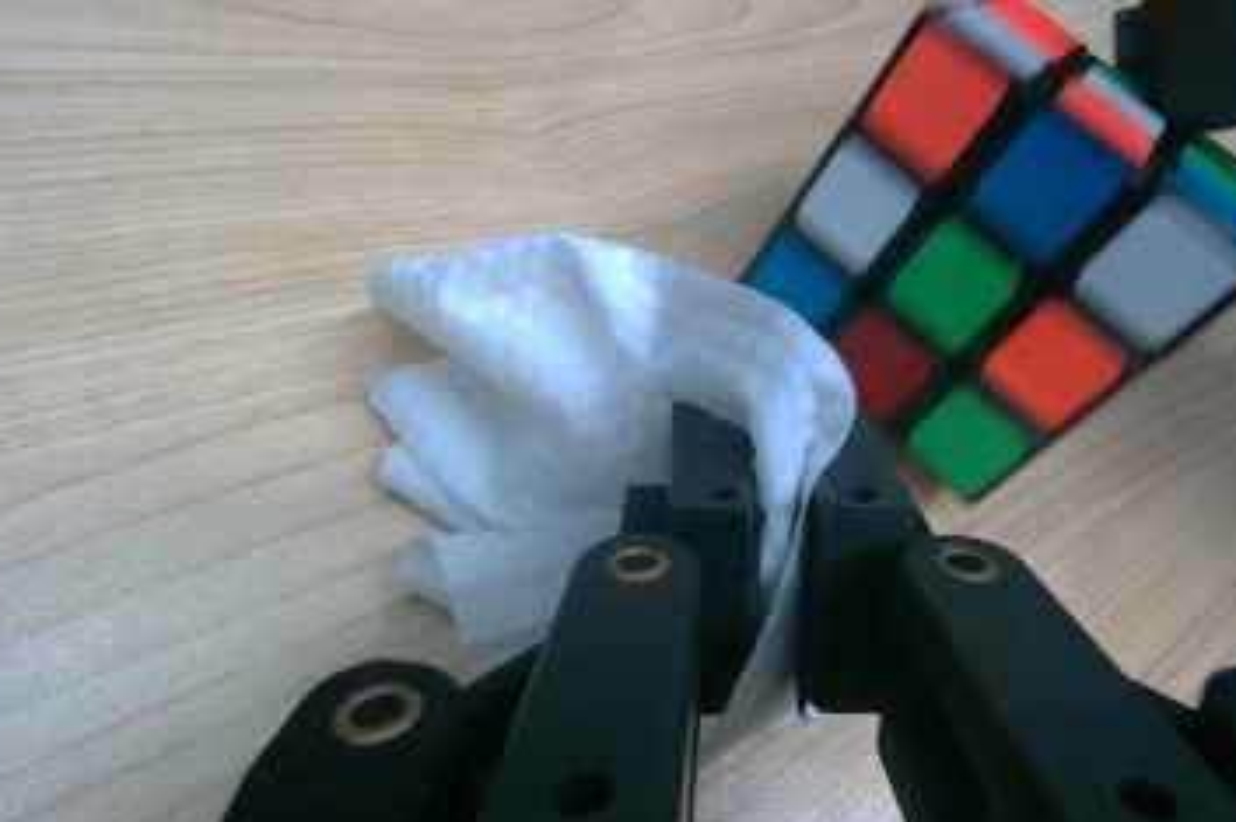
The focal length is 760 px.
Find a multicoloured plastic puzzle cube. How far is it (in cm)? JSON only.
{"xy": [1017, 236], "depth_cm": 11.2}
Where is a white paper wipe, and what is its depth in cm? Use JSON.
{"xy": [589, 334], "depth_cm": 9.7}
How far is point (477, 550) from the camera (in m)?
0.091
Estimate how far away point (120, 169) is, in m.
0.123
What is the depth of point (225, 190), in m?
0.127
